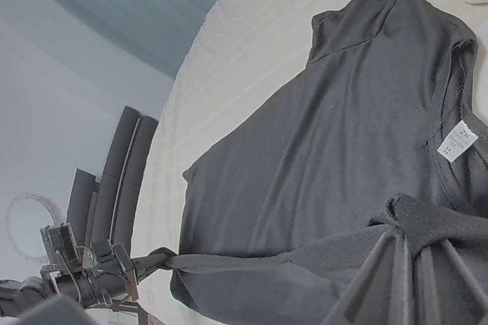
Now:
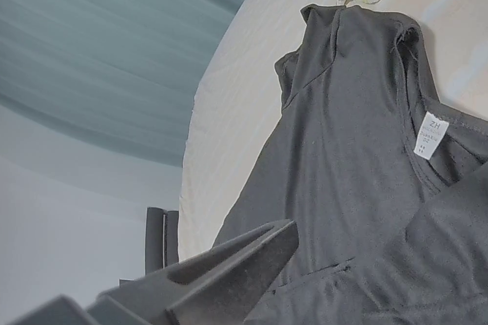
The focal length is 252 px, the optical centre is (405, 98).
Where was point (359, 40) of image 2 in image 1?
[410, 27]
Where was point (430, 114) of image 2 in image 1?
[463, 123]
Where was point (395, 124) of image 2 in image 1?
[424, 119]
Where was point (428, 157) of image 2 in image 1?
[451, 159]
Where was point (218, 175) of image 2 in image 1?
[214, 100]
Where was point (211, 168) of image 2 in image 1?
[208, 91]
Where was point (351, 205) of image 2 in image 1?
[358, 178]
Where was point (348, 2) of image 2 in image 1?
out of view
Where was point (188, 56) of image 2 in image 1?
out of view
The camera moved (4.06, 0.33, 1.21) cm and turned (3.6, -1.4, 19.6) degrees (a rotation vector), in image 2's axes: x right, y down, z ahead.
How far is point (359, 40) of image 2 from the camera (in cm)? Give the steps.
Same point in image 1: (410, 27)
Lens distortion: small
Corrected for the turn = (410, 27) rotated by (-3.6, 1.4, -19.6) degrees = (395, 45)
Parallax in x = 395 - 359 = 36 px
Pixels from centre = 395 - 405 = -10 px
Depth = (focal length * move right - pixels from centre * move ahead) / parallax = (252 * 4.06 - (-10) * 1.21) / 36 = (1023.12 - (-12.1)) / 36 = 1035.22 / 36 = 28.8 cm
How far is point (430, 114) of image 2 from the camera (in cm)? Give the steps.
Same point in image 1: (463, 123)
Lens distortion: small
Corrected for the turn = (463, 123) rotated by (-3.6, 1.4, -19.6) degrees = (478, 117)
Parallax in x = 478 - 430 = 48 px
Pixels from centre = 478 - 405 = 73 px
Depth = (focal length * move right - pixels from centre * move ahead) / parallax = (252 * 4.06 - 73 * 1.21) / 48 = (1023.12 - 88.33) / 48 = 934.79 / 48 = 19.5 cm
